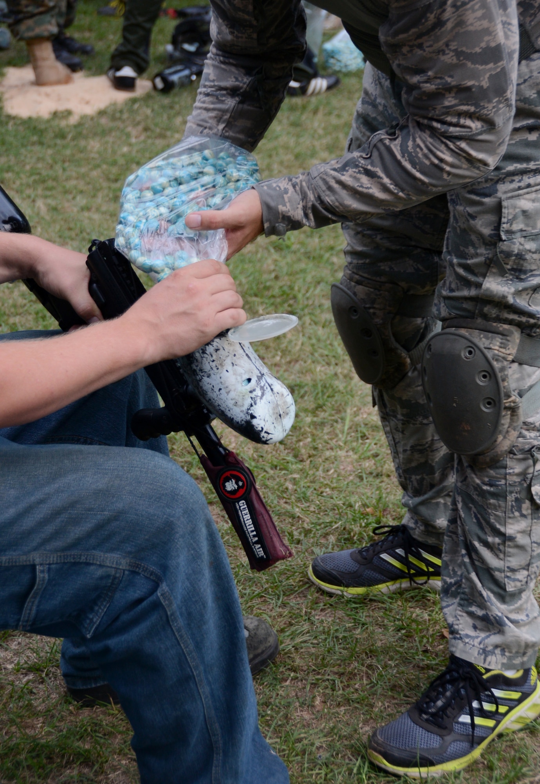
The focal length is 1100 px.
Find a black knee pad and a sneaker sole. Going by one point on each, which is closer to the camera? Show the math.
Black knee pad: pixel (474, 388), depth ~ 135.1 cm
Sneaker sole: pixel (373, 589), depth ~ 170.2 cm
Compare the depths: 135.1 < 170.2
Closer to the camera: black knee pad
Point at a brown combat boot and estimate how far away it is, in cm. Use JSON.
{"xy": [47, 63], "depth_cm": 404.8}
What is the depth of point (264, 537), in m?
1.32
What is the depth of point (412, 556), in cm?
170.3
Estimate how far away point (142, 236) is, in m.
1.33
